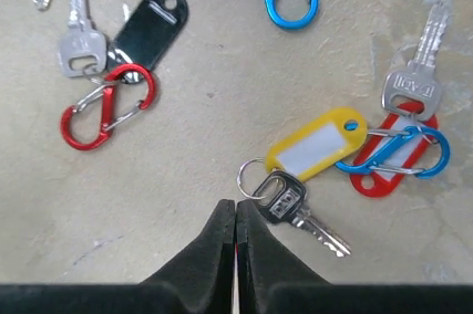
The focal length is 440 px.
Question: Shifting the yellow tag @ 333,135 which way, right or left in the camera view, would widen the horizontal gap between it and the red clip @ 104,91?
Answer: right

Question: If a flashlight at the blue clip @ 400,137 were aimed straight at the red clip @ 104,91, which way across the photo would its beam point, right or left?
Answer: left

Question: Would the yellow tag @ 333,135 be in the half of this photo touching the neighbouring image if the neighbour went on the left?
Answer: no

